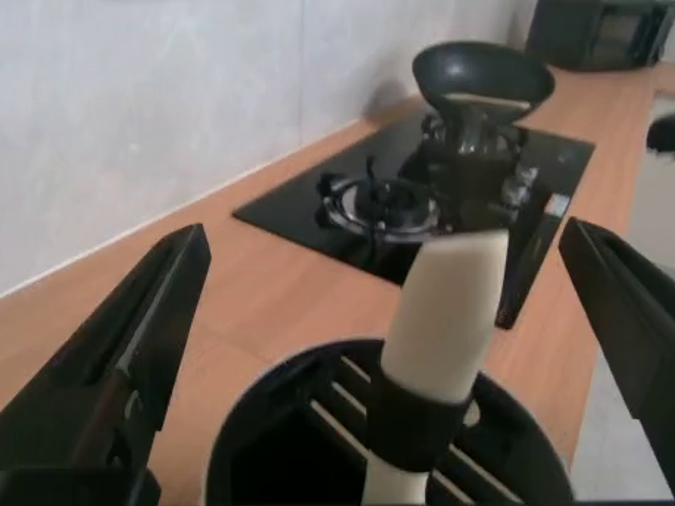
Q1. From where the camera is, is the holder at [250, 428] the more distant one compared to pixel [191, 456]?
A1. no

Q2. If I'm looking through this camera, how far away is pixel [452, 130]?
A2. around 82.3 cm

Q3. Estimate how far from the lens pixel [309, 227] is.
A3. around 69.7 cm

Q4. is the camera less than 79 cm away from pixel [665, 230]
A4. no

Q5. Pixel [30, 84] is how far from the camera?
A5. around 48.0 cm

